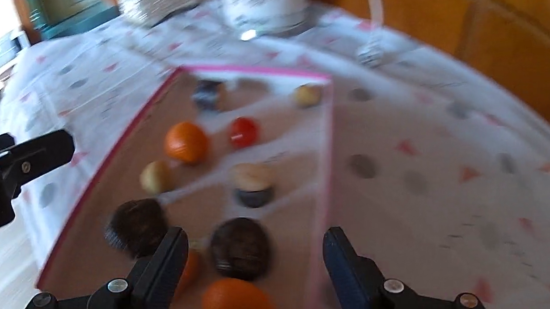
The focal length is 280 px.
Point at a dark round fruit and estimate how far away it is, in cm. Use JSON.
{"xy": [239, 242], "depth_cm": 17.3}
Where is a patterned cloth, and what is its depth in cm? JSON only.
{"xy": [455, 188], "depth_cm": 22.6}
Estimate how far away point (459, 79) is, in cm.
33.7
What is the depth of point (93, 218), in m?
0.21
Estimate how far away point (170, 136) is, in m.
0.23
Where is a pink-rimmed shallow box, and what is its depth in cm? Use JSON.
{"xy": [294, 143], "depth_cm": 26.4}
